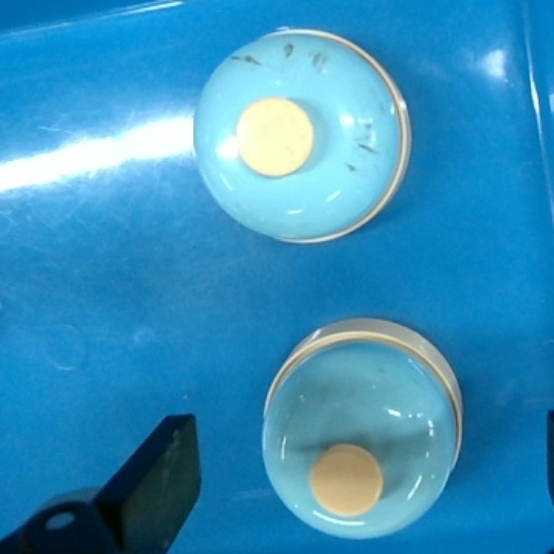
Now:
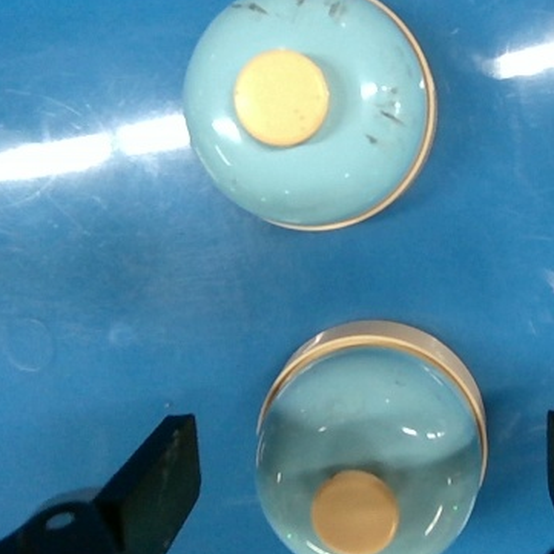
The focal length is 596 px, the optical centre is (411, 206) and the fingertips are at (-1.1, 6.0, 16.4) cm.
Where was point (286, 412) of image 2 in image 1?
[287, 398]
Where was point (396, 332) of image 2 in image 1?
[380, 327]
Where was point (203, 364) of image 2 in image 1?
[216, 359]
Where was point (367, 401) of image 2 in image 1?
[355, 387]
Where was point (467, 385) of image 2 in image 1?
[442, 371]
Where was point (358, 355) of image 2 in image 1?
[347, 348]
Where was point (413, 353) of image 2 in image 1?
[395, 345]
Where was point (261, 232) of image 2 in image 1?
[263, 244]
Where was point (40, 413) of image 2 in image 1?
[78, 406]
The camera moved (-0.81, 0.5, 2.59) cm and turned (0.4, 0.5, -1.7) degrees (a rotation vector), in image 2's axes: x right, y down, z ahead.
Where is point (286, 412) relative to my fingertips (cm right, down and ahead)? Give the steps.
Match in image 1: (287, 398)
Lens distortion: small
Without the rotation = (287, 398) rotated by (-0.4, -0.5, 1.7) degrees = (276, 399)
Parallax in y = 399 - 412 = -13 px
Pixels from centre = 399 - 206 = 193 px
Depth = (focal length * move down - pixels from centre * move ahead) / parallax = (596 * 0.5 - 193 * 2.59) / (-13) = (298 - 499.87) / (-13) = -201.87 / (-13) = 15.5 cm
Right of the camera = (x - centre x) * depth / focal length = (286 - 411) * 15.5 / 596 = -3.3 cm
Down from the camera = (y - centre y) * depth / focal length = (412 - 206) * 15.5 / 596 = 5.4 cm
Offset = (right, down, depth) - fingertips = (-3.3, 5.4, 15.5) - (-1.1, 6.0, 16.4) = (-2.2, -0.6, -0.9) cm
Between the fingers? maybe
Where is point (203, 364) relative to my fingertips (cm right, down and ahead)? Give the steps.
Match in image 1: (216, 359)
Lens distortion: small
Without the rotation = (216, 359) rotated by (-0.4, -0.5, 1.7) degrees = (205, 358)
Parallax in y = 358 - 364 = -6 px, too small to triangulate
Depth: about 17.6 cm
Right of the camera = (x - centre x) * depth / focal length = (203 - 411) * 17.6 / 596 = -6.1 cm
Down from the camera = (y - centre y) * depth / focal length = (364 - 206) * 17.6 / 596 = 4.7 cm
Offset = (right, down, depth) - fingertips = (-6.1, 4.7, 17.6) - (-1.1, 6.0, 16.4) = (-5.0, -1.3, 1.2) cm
Between the fingers? no
